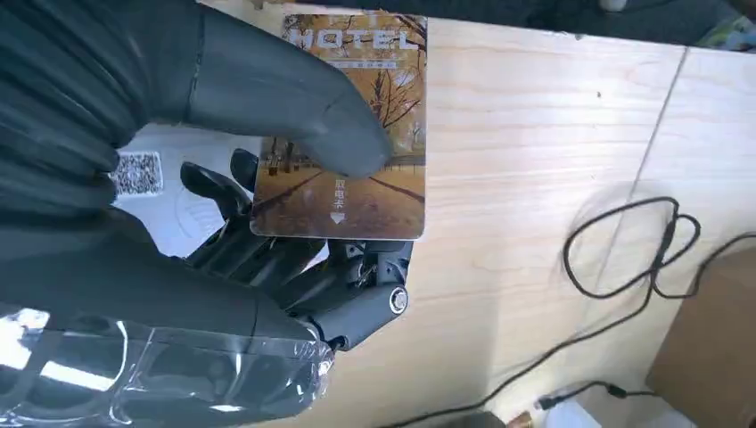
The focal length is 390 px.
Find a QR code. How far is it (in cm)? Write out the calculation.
Position in the image: (138, 175)
Edges: (135, 152), (136, 194)
Apparent span = sqrt((136 - 135)**2 + (194 - 152)**2) = 42 px
True span ~ 2.6 cm
Depth = focal length * true span / apparent span = 390 * 2.6 / 42 = 24.1 cm
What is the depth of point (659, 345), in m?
0.564
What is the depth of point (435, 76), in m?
0.243
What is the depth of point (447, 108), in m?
0.257
